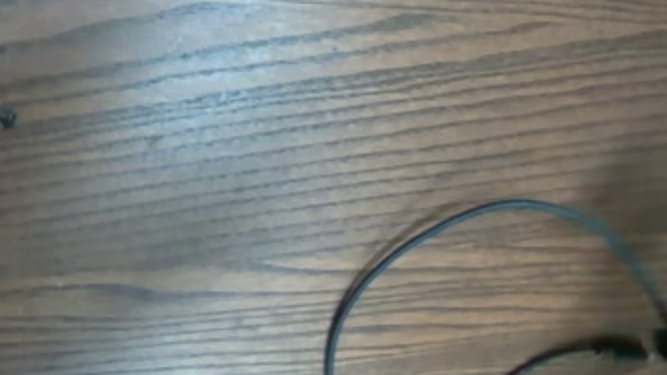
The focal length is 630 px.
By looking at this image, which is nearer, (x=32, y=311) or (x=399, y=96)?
(x=32, y=311)

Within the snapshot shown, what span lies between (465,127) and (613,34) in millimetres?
106

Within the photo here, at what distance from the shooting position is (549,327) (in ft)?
1.20

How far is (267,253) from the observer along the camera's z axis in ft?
1.00

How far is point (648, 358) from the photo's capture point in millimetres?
394

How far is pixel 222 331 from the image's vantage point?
0.996 ft

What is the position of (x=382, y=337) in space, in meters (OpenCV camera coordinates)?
(0.025, 0.079, 0.331)

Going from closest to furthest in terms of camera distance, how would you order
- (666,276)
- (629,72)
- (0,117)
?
(0,117), (629,72), (666,276)

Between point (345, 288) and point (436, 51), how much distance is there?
12.9 centimetres

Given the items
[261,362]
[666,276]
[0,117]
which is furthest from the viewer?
[666,276]

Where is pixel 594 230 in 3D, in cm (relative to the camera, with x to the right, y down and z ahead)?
(15.2, 2.5, 36.8)

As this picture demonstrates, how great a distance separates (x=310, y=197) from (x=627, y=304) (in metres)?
0.21

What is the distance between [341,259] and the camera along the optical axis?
1.045ft

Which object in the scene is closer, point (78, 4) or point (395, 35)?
point (78, 4)

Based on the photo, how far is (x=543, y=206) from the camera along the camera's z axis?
0.35 m

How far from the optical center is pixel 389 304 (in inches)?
13.02

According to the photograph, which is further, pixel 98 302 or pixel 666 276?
pixel 666 276

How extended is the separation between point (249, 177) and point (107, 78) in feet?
0.25

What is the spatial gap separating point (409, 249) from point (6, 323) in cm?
19.2

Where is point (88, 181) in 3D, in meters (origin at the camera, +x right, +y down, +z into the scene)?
(-0.107, -0.002, 0.276)

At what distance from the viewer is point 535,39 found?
1.116 ft

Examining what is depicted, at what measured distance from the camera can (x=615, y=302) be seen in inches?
14.92

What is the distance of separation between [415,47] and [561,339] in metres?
0.19
